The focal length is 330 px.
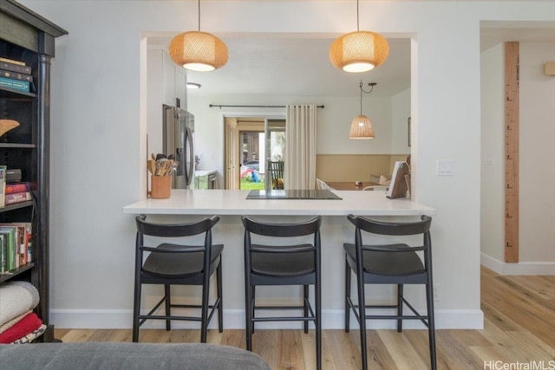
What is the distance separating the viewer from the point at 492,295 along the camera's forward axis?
2.88 metres

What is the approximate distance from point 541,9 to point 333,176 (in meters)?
4.25

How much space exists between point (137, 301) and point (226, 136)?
4844mm

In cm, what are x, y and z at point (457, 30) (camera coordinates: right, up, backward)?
(123, 106, -226)

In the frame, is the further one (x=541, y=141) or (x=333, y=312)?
(x=541, y=141)

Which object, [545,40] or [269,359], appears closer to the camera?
[269,359]

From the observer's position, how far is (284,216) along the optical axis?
2.28 meters

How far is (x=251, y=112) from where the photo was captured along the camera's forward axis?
6.10 m

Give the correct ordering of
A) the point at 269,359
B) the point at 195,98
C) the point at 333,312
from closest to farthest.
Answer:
the point at 269,359
the point at 333,312
the point at 195,98

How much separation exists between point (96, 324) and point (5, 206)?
1033 mm

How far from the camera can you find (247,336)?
5.87 ft

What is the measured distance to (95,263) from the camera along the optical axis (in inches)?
90.5

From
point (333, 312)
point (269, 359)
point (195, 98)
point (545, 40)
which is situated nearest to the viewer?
point (269, 359)

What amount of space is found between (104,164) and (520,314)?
3.27 meters

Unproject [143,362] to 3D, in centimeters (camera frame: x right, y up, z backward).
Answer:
(-32, -42, -79)

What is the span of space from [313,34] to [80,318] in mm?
2553

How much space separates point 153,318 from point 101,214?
0.87 metres

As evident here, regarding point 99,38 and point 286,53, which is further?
point 286,53

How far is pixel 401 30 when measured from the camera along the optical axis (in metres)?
2.26

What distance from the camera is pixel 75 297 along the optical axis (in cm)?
231

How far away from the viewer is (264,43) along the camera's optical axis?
336 centimetres

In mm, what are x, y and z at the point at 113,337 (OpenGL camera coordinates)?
(-1085, -1008, -2176)

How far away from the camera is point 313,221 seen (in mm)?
1710
